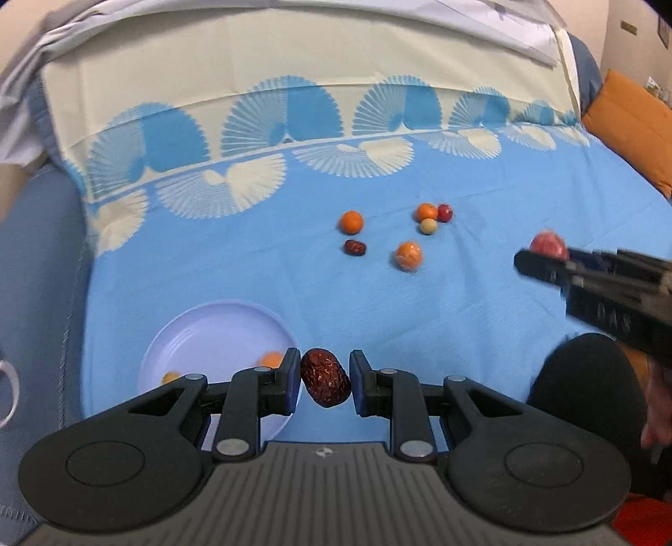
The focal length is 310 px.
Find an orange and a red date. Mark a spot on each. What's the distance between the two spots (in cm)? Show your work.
Orange: pixel (351, 224), depth ≈ 48.1 cm
Red date: pixel (325, 378), depth ≈ 12.7 cm
Difference across the image ≈ 13.4 cm
Depth difference = 48.1 − 12.7 = 35.4 cm
Distance = √(difference across the image² + depth difference²) = √(13.4² + 35.4²) = 37.9 cm
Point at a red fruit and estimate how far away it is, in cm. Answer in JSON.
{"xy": [547, 243], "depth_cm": 17.5}
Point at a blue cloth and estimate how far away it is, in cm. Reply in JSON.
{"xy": [61, 264], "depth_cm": 36.3}
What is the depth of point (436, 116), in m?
0.719
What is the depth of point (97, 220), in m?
0.505
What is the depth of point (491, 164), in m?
0.634
